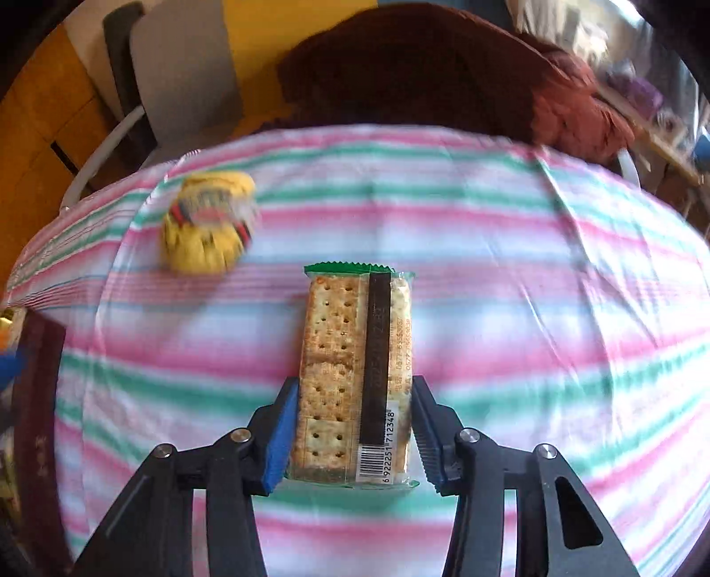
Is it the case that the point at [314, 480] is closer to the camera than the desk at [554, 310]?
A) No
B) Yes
B)

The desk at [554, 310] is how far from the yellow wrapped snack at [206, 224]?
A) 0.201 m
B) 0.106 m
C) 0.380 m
A)

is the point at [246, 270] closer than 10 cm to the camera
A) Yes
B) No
B)

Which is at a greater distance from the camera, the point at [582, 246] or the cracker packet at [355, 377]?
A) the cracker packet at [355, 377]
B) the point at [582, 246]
B)

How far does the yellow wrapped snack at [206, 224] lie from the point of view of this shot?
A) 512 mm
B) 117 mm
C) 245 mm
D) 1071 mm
B)

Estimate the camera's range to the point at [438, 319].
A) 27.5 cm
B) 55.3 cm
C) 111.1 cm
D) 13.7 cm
D)

